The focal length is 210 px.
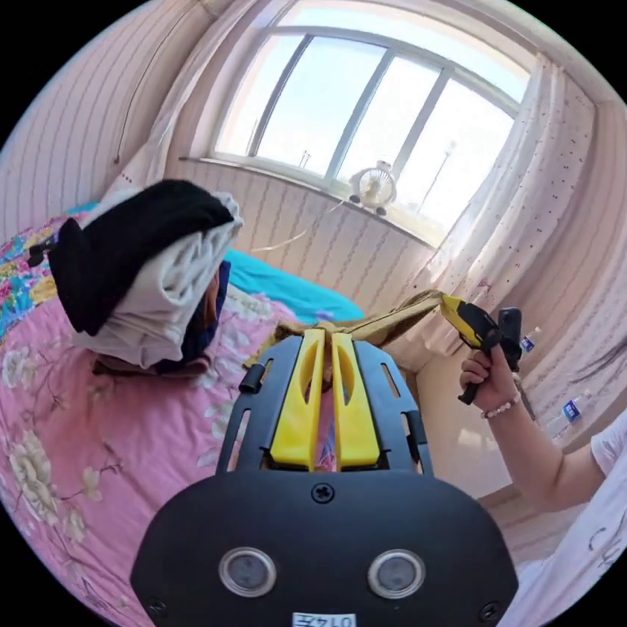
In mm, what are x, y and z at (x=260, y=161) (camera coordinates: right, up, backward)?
(-432, 1188, -1391)

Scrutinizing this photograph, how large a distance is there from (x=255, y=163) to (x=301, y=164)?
36.8cm

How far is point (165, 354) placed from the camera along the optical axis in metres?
0.346

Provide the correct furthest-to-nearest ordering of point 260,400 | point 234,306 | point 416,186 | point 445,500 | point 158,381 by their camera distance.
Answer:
point 416,186 → point 234,306 → point 158,381 → point 260,400 → point 445,500

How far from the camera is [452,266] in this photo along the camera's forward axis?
1.102 meters

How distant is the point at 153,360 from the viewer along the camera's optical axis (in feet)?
1.160

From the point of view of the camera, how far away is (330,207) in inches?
50.94

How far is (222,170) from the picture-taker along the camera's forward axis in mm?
1365

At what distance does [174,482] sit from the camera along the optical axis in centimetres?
24.9

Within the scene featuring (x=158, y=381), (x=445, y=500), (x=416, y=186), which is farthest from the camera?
(x=416, y=186)

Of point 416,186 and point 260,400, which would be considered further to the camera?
point 416,186

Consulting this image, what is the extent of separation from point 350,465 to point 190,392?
46.6 cm

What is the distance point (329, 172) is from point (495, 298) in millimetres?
1463

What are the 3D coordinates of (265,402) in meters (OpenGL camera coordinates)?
(-0.019, -0.034, -0.076)

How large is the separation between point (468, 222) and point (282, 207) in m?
1.219

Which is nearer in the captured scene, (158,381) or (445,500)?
(445,500)

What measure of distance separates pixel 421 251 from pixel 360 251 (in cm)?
42.2

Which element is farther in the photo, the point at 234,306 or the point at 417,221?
the point at 417,221

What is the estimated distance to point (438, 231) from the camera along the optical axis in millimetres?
1276

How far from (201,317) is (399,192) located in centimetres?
145.8

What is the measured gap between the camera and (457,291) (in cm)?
116.5

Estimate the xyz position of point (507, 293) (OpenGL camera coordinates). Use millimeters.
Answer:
(1318, 168, -1046)

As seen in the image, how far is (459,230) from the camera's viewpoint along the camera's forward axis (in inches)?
40.84
